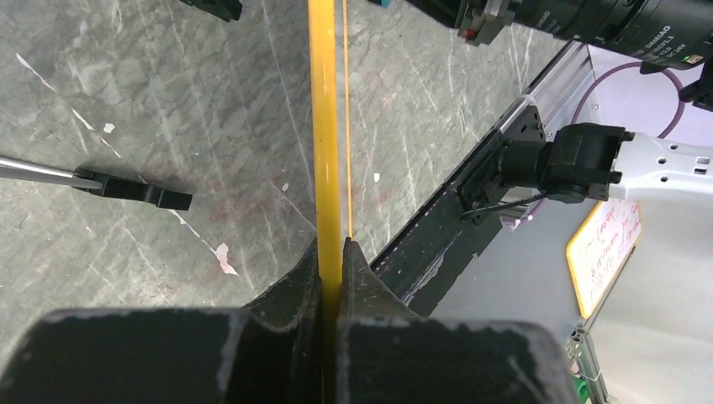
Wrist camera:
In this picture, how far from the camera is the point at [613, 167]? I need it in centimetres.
Estimated at 37.8 cm.
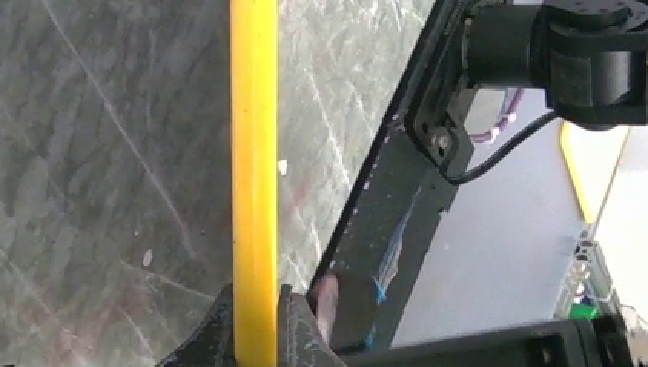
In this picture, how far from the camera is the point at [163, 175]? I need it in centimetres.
Estimated at 32.9 cm.
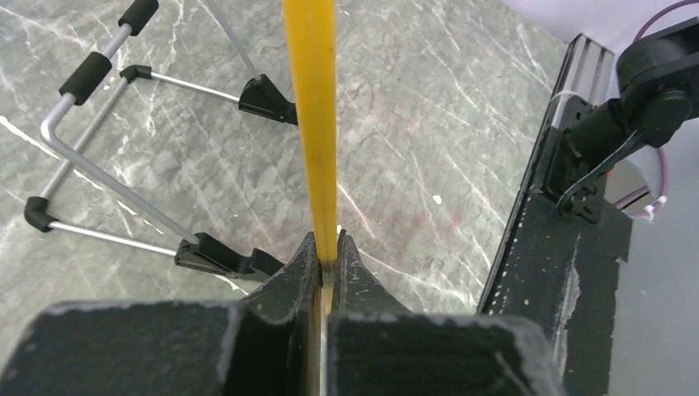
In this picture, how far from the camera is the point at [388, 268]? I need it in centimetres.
Estimated at 29.2 cm.
